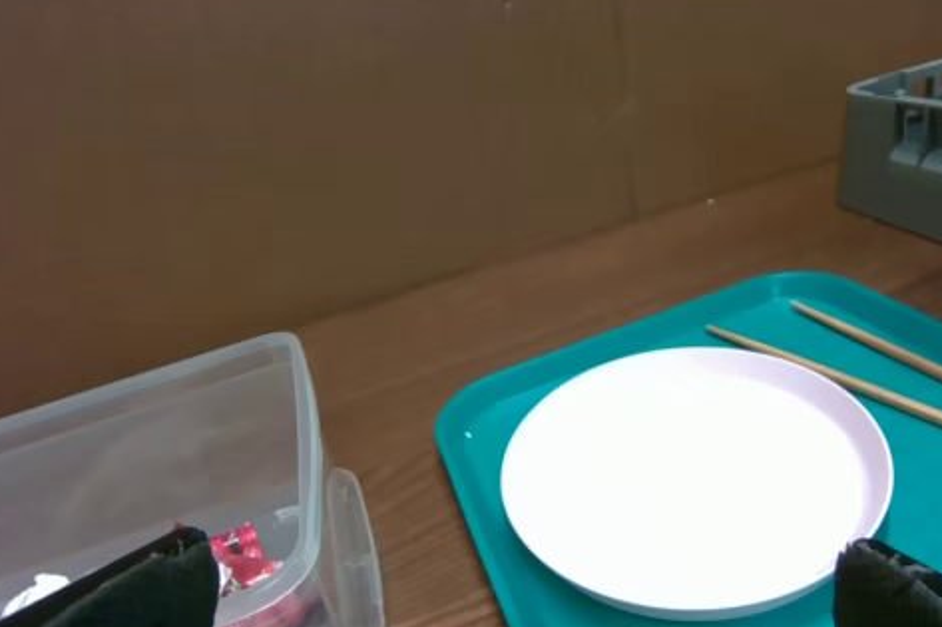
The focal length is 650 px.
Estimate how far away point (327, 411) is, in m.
0.461
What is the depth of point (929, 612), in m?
0.075
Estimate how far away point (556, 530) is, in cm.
30.9
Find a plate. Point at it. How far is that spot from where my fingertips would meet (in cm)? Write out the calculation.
Where the fingertips would meet: pixel (522, 565), depth ≈ 9.5 cm
Plate: pixel (698, 474), depth ≈ 33.1 cm
Forward = object depth - fingertip depth = 33.1 - 9.5 = 23.6 cm
Right of the fingertips ≈ 8.7 cm
Down from the fingertips ≈ 3.7 cm
Distance = √(forward² + right² + down²) = √(23.6² + 8.7² + 3.7²) = 25.4 cm
